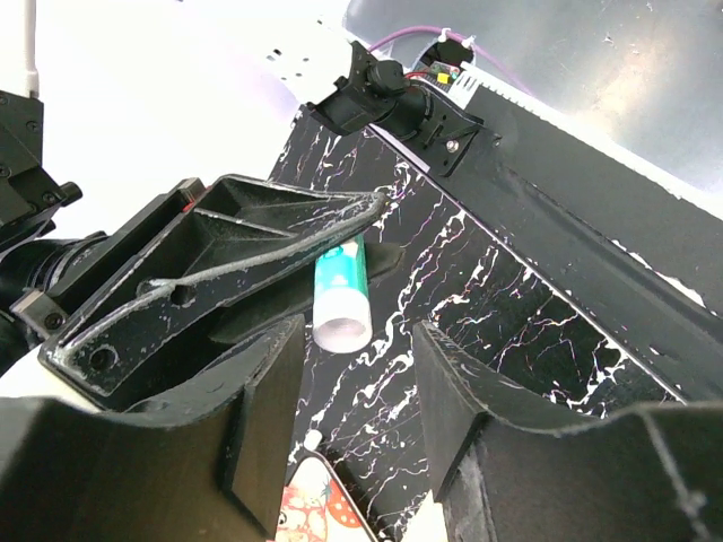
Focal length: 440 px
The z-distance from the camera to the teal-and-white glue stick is 14.1 cm.
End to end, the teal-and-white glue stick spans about 3.9 cm.
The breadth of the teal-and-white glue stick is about 1.8 cm.
